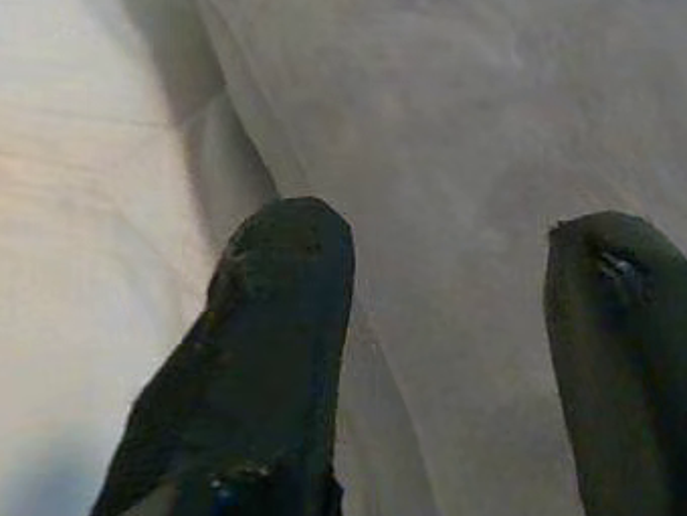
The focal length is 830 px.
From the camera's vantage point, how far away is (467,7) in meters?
0.214

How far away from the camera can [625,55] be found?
0.640 feet

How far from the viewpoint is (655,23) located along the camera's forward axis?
0.649 ft

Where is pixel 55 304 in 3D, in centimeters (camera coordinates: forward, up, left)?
(22.2, -1.2, 7.5)

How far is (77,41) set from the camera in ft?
0.896

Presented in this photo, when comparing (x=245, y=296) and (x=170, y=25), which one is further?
(x=170, y=25)

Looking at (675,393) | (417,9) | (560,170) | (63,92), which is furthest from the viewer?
(63,92)

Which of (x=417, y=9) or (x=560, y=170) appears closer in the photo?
(x=560, y=170)

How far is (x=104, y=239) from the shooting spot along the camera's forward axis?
23.9cm

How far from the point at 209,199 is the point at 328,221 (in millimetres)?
179

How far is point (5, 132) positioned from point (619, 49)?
17.2cm

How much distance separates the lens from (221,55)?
0.250m

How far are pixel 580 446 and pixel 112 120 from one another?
8.23 inches

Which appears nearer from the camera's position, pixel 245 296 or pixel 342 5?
pixel 245 296

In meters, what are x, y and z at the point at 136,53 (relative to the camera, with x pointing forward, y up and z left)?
(0.282, 0.070, 0.070)

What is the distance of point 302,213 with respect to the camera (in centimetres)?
9.4

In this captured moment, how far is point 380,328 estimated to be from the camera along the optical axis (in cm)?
19.0

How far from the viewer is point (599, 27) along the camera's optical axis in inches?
7.95

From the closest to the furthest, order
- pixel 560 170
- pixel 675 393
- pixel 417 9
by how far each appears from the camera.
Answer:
1. pixel 675 393
2. pixel 560 170
3. pixel 417 9

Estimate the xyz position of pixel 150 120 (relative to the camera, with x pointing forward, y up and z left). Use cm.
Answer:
(27.1, 4.5, 6.2)

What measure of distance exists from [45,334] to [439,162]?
109 mm

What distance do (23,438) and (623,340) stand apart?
0.164 metres

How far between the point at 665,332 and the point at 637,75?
0.443 feet
